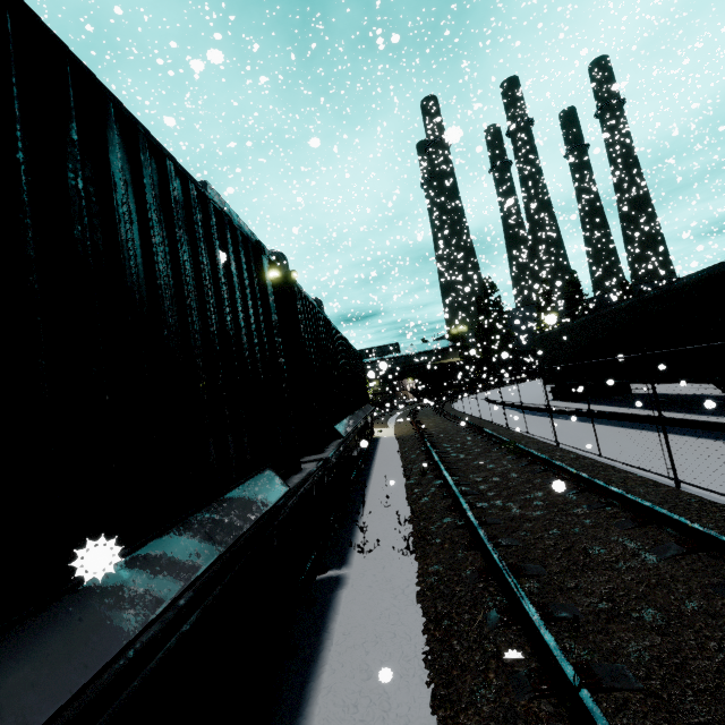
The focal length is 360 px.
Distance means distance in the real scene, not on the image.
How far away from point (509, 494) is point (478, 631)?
3611mm

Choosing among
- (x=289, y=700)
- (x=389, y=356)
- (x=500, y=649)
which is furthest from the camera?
(x=389, y=356)

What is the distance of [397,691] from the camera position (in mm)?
2705

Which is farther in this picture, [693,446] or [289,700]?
[693,446]

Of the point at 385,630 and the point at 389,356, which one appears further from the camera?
the point at 389,356

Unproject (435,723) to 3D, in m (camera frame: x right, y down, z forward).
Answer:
(0.49, 2.43, 2.44)

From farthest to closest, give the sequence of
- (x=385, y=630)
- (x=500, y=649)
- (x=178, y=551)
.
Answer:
1. (x=385, y=630)
2. (x=500, y=649)
3. (x=178, y=551)

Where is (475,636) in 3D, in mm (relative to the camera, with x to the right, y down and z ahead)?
(961, 2333, 3092)

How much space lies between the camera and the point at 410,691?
2.70 m

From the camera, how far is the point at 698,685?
2299 mm

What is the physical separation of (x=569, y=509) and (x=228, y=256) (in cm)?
564

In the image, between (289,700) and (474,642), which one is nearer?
(289,700)

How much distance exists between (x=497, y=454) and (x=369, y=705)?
7721 mm

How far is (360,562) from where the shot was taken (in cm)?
471

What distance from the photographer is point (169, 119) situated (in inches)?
211

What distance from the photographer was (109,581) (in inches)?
54.0

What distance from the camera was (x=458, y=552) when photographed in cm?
458

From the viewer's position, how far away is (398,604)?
3.79m

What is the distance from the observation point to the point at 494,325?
68.0 meters

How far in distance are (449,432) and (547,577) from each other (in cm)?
1143

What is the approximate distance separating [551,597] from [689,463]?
666cm

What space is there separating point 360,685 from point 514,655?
3.92 feet

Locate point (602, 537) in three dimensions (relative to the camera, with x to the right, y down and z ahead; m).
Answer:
(2.87, 2.09, 4.34)
